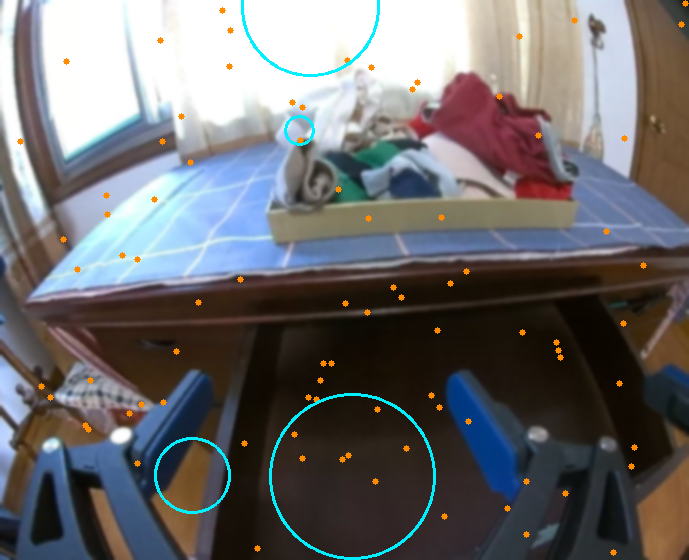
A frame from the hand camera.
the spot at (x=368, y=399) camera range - 28.6 centimetres
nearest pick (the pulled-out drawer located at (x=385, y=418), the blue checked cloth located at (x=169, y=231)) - the pulled-out drawer
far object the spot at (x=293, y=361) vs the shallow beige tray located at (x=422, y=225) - the spot at (x=293, y=361)
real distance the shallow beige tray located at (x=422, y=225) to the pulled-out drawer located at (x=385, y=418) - 18.8 centimetres
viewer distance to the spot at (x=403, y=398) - 28.3 centimetres
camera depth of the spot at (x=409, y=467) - 22.3 centimetres
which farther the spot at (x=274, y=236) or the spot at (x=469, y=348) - the spot at (x=469, y=348)
